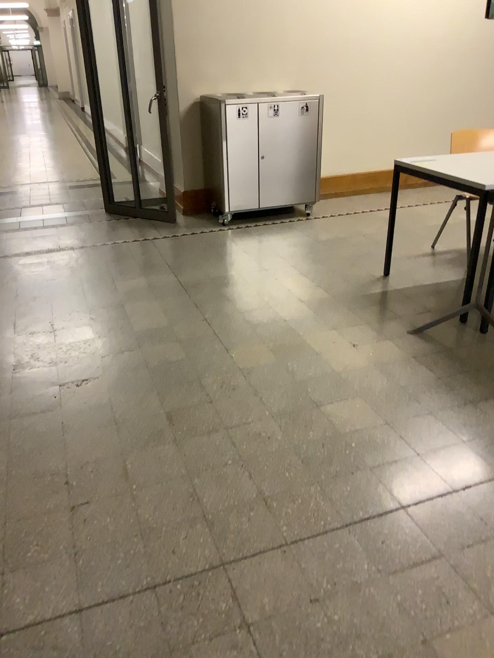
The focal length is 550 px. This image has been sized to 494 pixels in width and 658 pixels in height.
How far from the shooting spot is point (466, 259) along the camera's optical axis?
2996mm

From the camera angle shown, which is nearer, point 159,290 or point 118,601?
point 118,601

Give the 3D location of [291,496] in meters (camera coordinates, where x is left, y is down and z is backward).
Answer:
(-0.15, 0.57, -1.81)

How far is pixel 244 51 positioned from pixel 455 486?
4.29m

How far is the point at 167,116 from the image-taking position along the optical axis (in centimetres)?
483

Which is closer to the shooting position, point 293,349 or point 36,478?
point 36,478

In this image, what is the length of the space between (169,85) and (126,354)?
2951mm

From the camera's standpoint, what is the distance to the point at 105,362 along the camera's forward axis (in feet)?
8.70

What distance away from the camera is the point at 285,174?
475 centimetres

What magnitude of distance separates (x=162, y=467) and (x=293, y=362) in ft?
2.88

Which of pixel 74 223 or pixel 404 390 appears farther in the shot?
pixel 74 223

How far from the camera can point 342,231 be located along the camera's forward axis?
4.50 meters

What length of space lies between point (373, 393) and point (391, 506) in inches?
26.1

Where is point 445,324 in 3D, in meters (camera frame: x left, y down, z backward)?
(-1.06, 0.01, -2.92)

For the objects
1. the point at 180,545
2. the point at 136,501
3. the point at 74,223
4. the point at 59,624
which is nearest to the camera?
the point at 59,624

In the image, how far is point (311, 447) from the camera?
204 centimetres

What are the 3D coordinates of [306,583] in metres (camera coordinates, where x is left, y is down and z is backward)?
(-0.17, 0.72, -1.51)

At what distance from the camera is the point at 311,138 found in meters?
4.70

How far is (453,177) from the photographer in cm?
287

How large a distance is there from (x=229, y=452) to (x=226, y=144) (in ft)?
9.97

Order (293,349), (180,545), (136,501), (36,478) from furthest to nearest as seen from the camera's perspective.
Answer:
(293,349)
(36,478)
(136,501)
(180,545)

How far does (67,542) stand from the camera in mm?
1670

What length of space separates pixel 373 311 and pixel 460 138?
5.37ft
